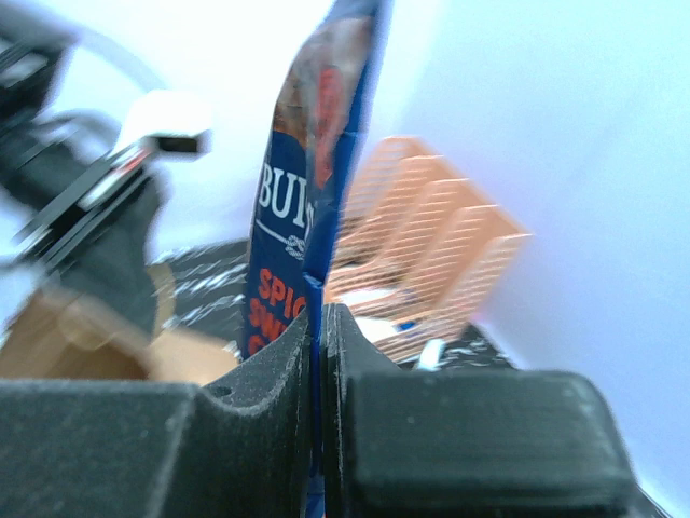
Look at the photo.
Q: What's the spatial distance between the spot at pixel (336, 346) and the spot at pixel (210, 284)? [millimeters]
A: 742 millimeters
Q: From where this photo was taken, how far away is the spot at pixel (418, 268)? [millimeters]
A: 750 millimeters
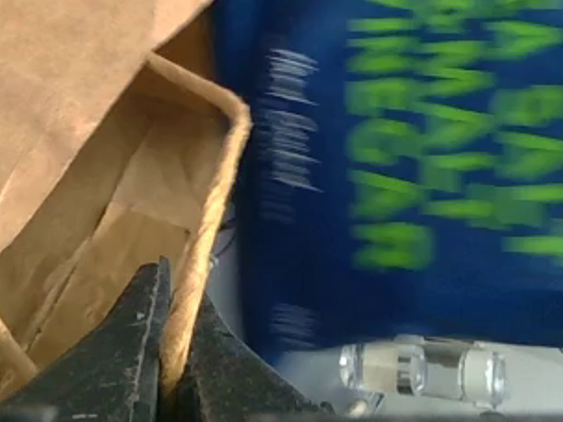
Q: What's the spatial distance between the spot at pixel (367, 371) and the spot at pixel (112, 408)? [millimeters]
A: 975 millimeters
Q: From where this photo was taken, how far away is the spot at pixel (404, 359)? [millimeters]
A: 988 millimeters
